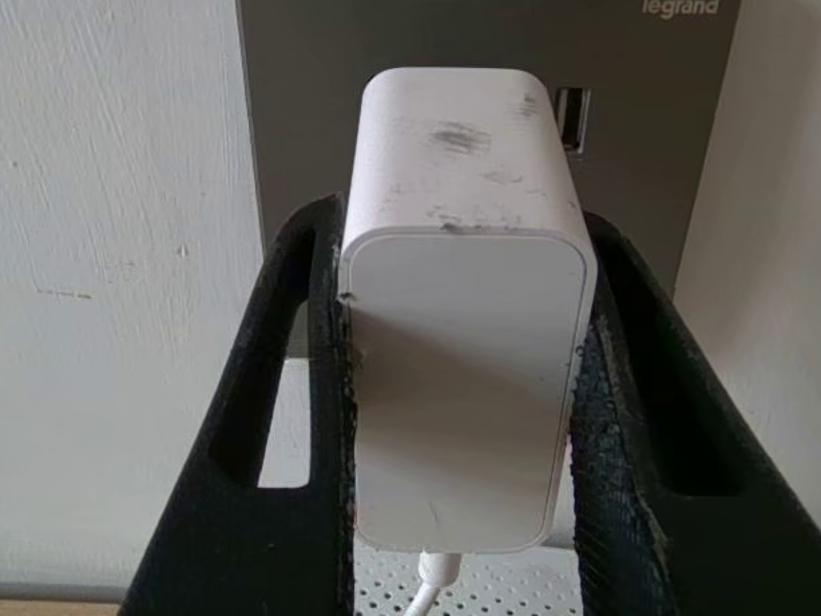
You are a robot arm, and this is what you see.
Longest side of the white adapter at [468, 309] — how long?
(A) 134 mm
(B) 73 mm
B
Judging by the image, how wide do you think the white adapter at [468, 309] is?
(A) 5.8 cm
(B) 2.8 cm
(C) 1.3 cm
B
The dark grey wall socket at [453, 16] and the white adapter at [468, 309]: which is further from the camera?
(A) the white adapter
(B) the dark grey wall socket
B
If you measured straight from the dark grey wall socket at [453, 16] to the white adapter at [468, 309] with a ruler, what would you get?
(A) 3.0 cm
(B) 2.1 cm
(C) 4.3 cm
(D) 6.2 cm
D
